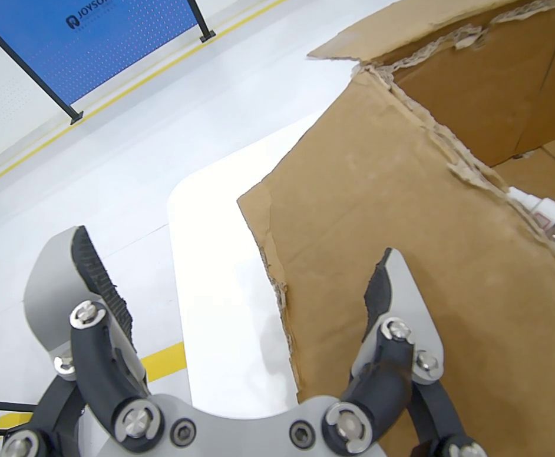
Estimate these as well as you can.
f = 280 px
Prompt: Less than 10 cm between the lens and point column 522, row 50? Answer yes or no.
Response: no

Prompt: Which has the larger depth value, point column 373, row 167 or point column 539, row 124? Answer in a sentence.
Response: Between point column 373, row 167 and point column 539, row 124, the greater distance from the camera belongs to point column 539, row 124.

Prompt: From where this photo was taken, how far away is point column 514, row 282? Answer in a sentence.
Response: The distance from the camera to point column 514, row 282 is 10.3 cm.

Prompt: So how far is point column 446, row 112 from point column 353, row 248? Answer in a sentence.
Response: The distance from point column 446, row 112 to point column 353, row 248 is 16.0 cm.

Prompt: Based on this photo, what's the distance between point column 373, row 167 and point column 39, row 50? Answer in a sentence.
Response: The distance separating point column 373, row 167 and point column 39, row 50 is roughly 305.2 cm.

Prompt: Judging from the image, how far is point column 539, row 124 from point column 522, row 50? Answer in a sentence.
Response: The segment joining point column 539, row 124 and point column 522, row 50 has a length of 9.7 cm.

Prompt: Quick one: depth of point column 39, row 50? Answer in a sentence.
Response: Looking through the camera, point column 39, row 50 is about 199.3 cm away.

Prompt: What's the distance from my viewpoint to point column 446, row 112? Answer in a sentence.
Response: Along the camera's viewing axis, point column 446, row 112 is 23.0 cm out.

